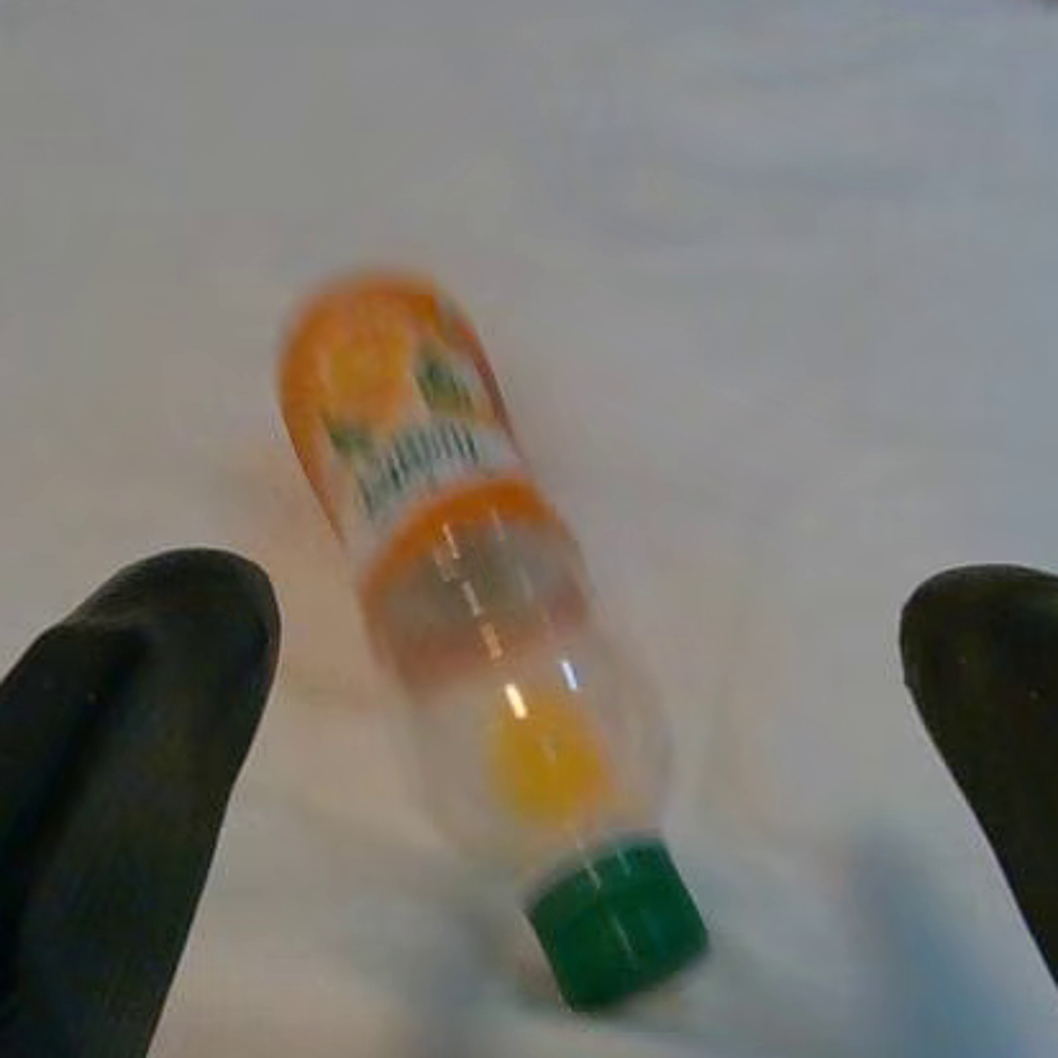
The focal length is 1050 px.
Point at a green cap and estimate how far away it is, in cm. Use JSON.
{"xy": [621, 928], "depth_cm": 19.3}
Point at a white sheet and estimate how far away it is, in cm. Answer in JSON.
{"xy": [877, 270], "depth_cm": 31.1}
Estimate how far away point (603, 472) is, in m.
0.278
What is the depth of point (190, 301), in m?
0.358
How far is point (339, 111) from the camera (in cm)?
42.4
